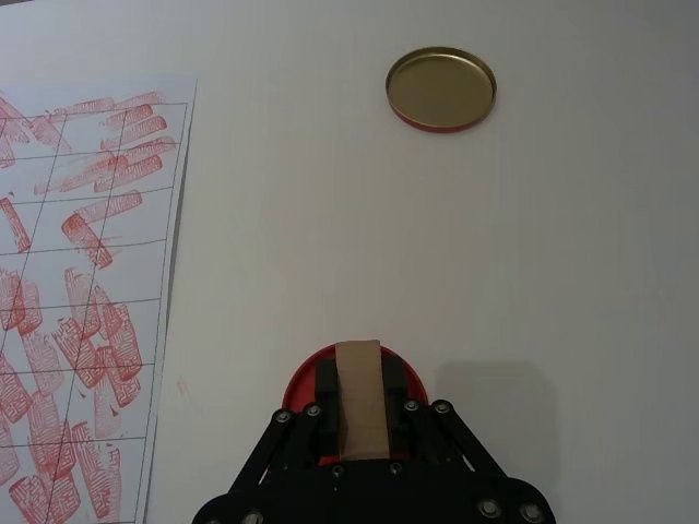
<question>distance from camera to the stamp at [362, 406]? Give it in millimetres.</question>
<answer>The depth is 158 mm.</answer>
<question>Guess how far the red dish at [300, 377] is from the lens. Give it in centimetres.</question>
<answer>The red dish at [300, 377] sits about 18.7 cm away.</answer>
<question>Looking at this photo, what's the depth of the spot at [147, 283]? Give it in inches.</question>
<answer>8.8 in, roughly.</answer>
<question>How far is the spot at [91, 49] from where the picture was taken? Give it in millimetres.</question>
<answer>Estimated at 293 mm.</answer>
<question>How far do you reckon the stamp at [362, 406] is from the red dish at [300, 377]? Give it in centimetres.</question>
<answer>Straight line: 3.8 cm.</answer>
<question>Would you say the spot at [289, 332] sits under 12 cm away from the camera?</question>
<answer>no</answer>
